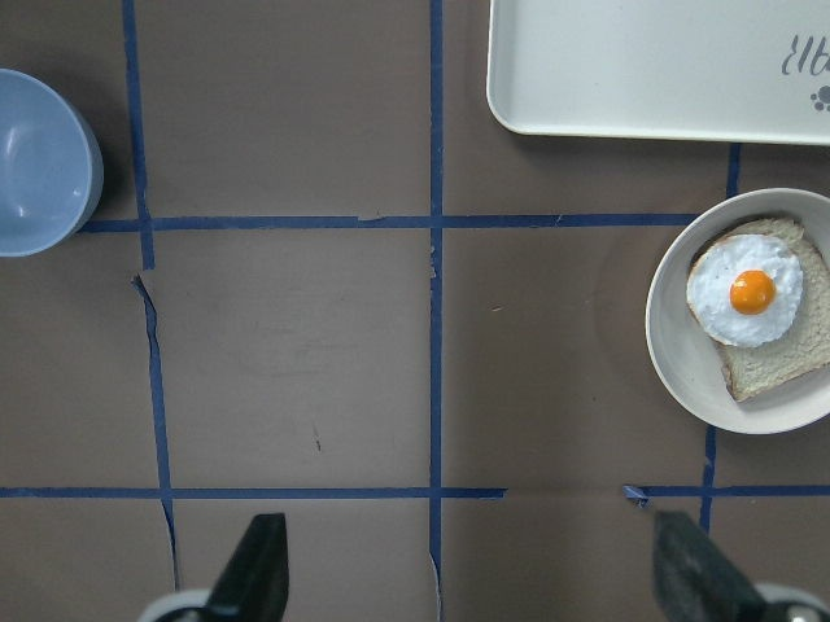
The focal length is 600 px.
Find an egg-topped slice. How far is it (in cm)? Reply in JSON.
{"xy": [745, 281], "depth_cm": 46.8}
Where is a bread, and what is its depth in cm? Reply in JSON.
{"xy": [754, 369], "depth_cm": 49.4}
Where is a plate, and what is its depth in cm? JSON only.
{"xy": [684, 355], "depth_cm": 50.3}
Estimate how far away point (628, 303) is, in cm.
50.3
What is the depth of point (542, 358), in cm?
51.1
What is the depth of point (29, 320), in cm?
50.6
